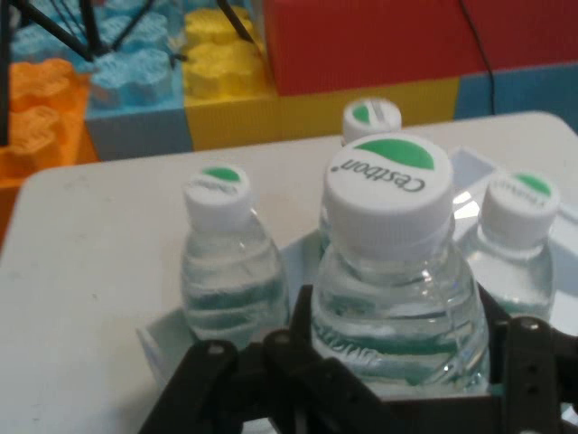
> From where the camera is, is pixel 180,123 the more distant one compared to pixel 475,254?
yes
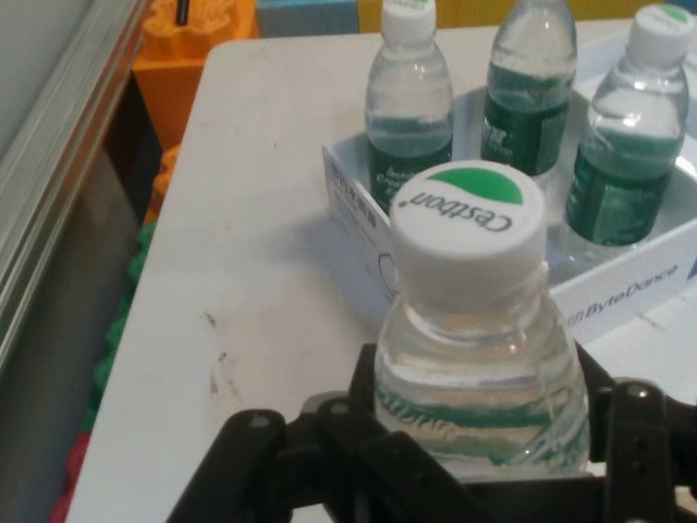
> From where the camera is, is pixel 129,70 the more distant one compared to pixel 489,37?
yes
